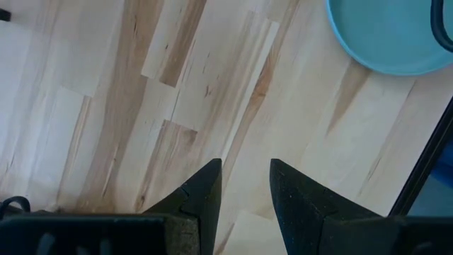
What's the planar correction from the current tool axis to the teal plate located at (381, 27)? right 165mm; up 76mm
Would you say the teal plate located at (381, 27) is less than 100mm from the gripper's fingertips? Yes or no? no
